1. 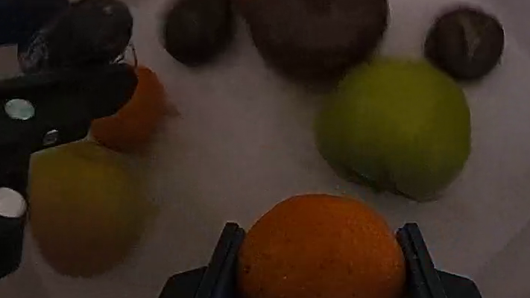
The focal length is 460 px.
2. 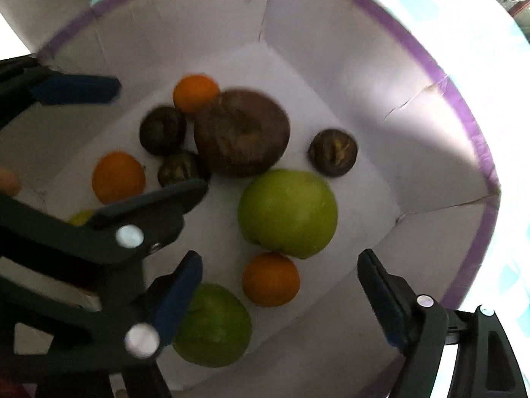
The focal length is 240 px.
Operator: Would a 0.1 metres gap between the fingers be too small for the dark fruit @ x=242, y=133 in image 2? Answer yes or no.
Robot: No
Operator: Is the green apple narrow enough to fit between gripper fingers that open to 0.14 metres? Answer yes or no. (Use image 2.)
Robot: Yes
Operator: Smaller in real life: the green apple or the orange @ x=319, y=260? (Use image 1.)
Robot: The orange
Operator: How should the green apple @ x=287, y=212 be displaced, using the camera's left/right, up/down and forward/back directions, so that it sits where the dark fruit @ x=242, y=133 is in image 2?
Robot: Left: 0.026 metres / up: 0.046 metres / forward: 0.006 metres
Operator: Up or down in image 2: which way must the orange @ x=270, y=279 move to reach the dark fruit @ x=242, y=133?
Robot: Up
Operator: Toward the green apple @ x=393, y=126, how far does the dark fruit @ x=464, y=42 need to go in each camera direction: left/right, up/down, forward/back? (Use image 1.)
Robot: Left: 0.043 metres / down: 0.041 metres / back: 0.045 metres
